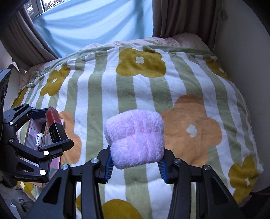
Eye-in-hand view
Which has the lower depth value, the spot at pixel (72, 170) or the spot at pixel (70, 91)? The spot at pixel (72, 170).
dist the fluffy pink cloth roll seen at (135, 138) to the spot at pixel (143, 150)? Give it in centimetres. 1.3 centimetres.
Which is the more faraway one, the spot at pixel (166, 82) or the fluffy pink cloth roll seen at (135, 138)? The spot at pixel (166, 82).
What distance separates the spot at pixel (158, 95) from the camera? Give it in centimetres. 38.0 centimetres.
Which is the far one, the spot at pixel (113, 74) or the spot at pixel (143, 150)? The spot at pixel (113, 74).
